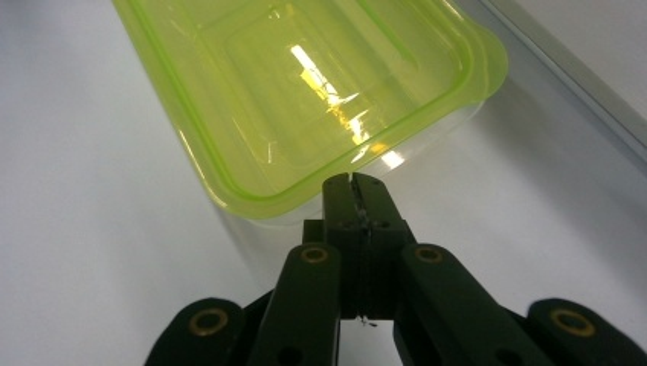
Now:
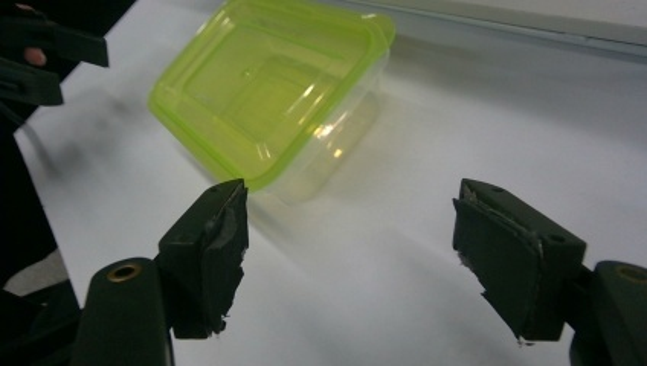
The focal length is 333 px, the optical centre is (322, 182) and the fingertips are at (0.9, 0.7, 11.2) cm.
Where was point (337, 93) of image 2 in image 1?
[408, 122]
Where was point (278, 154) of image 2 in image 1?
[298, 172]
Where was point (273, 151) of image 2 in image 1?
[291, 161]
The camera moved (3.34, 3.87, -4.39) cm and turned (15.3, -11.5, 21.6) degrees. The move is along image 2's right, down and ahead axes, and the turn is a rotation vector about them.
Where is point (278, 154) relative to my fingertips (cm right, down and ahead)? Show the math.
Same point in image 1: (298, 172)
Lens distortion: small
With the camera's turn undone = (298, 172) rotated by (-15.3, 11.5, -21.6) degrees = (379, 258)
Shift in y = 258 - 154 = 104 px
Pixels from centre = 258 - 182 = 76 px
Depth = (focal length * move down - pixels from centre * move ahead) / shift = (333 * 3.87 - 76 * (-4.39)) / 104 = (1288.71 - (-333.64)) / 104 = 1622.35 / 104 = 15.6 cm
Right of the camera = (x - centre x) * depth / focal length = (278 - 322) * 15.6 / 333 = -2.1 cm
Down from the camera = (y - centre y) * depth / focal length = (154 - 182) * 15.6 / 333 = -1.3 cm
Offset = (right, down, depth) - fingertips = (-2.1, -1.3, 15.6) - (0.9, 0.7, 11.2) = (-3.0, -2.0, 4.4) cm
Between the fingers? no
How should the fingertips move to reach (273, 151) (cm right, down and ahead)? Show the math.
Same point in image 1: (291, 161)
Lens distortion: small
With the camera's turn undone = (291, 161) rotated by (-15.3, 11.5, -21.6) degrees = (368, 250)
Shift in y = 250 - 151 = 99 px
Pixels from centre = 250 - 182 = 68 px
Depth = (focal length * move down - pixels from centre * move ahead) / shift = (333 * 3.87 - 68 * (-4.39)) / 99 = (1288.71 - (-298.52)) / 99 = 1587.23 / 99 = 16.0 cm
Right of the camera = (x - centre x) * depth / focal length = (273 - 322) * 16.0 / 333 = -2.4 cm
Down from the camera = (y - centre y) * depth / focal length = (151 - 182) * 16.0 / 333 = -1.5 cm
Offset = (right, down, depth) - fingertips = (-2.4, -1.5, 16.0) - (0.9, 0.7, 11.2) = (-3.3, -2.2, 4.8) cm
Between the fingers? no
